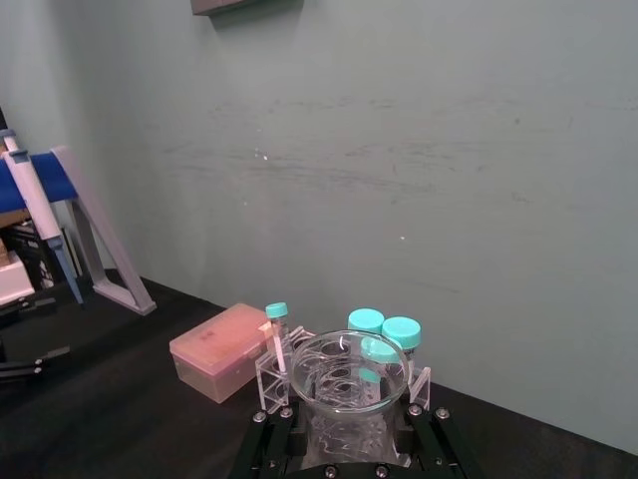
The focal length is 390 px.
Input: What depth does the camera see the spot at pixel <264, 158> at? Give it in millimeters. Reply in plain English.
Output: Roughly 864 mm.
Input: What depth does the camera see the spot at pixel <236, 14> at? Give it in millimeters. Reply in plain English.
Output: Roughly 774 mm.
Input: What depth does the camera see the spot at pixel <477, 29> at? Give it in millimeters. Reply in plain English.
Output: Roughly 552 mm.
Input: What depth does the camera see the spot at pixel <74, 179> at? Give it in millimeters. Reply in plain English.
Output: Roughly 567 mm.
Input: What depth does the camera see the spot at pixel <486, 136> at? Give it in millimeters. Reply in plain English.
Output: Roughly 592 mm.
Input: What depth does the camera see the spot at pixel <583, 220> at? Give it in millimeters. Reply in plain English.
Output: Roughly 557 mm.
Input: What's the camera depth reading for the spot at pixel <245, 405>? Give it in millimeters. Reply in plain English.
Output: Approximately 437 mm.
